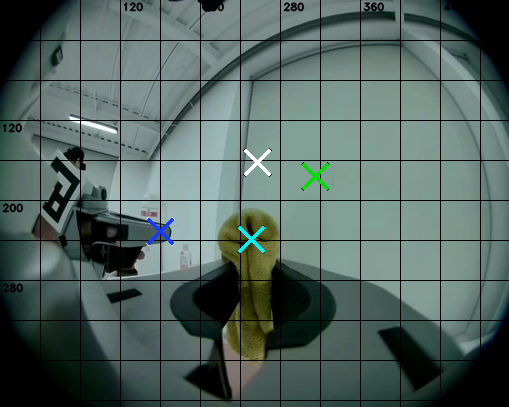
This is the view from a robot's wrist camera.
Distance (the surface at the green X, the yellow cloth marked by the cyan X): 21.9 in
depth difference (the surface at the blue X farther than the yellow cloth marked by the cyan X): 2.7 in
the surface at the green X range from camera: 20.9 in
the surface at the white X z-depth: 29.1 in
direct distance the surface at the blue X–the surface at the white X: 26.8 in
